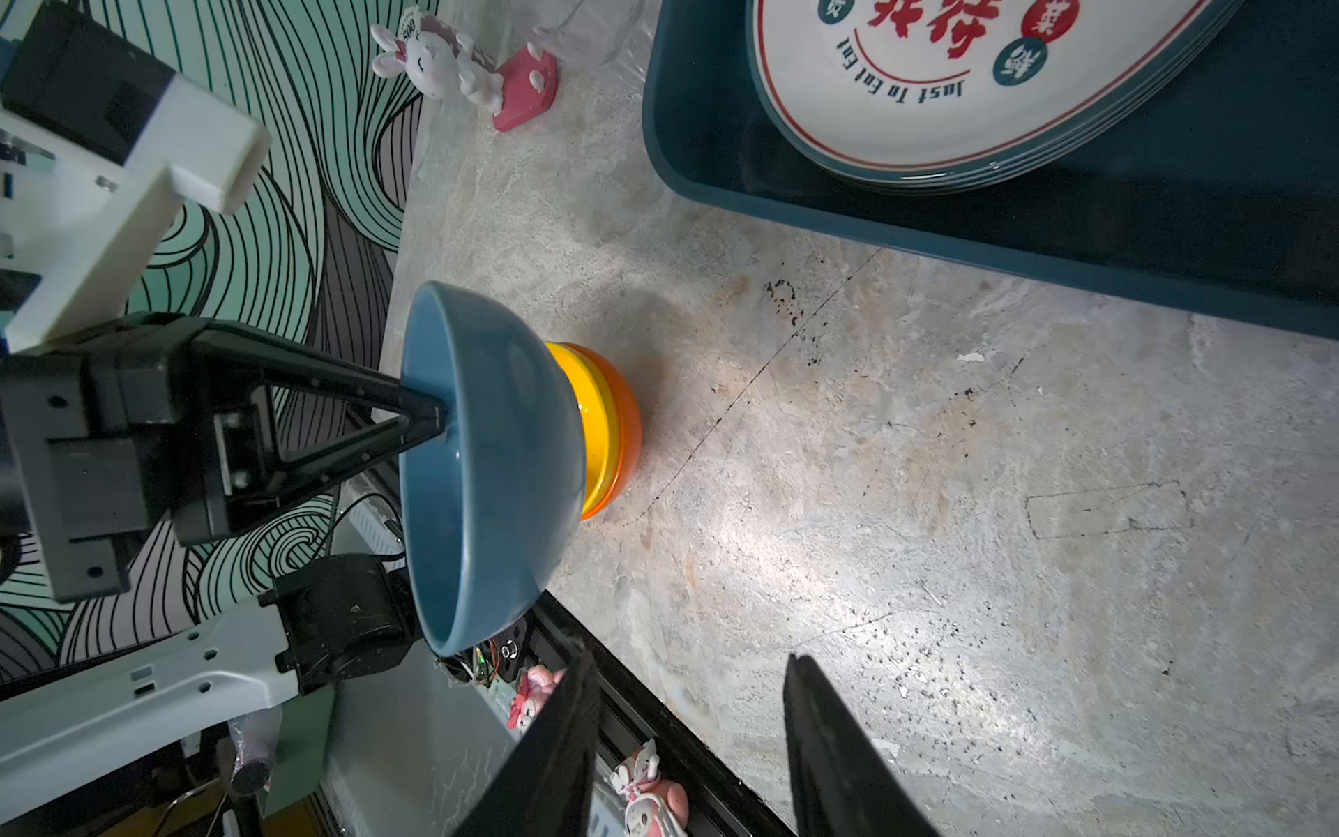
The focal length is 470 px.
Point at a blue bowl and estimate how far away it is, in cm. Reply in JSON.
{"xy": [495, 480], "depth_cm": 13.5}
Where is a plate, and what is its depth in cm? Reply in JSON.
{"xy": [918, 94], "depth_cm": 21.5}
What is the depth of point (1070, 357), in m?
0.21
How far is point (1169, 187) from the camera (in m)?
0.19
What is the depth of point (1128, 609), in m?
0.20
